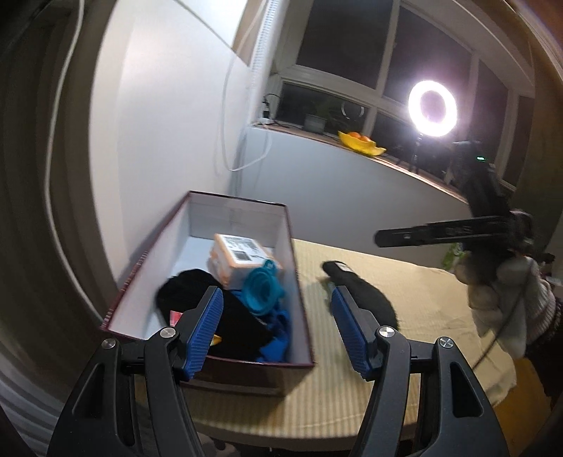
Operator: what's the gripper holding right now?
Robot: nothing, its jaws are empty
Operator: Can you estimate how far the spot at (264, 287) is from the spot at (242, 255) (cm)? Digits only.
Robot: 6.0
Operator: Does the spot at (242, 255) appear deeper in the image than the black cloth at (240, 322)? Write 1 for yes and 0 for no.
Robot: 1
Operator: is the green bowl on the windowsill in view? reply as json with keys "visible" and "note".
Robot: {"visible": false, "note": "there is a bowl on the windowsill, but it's yellow, not green"}
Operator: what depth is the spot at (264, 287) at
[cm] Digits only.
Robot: 26.4
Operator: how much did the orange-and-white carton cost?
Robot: i can't tell its price from the photo.
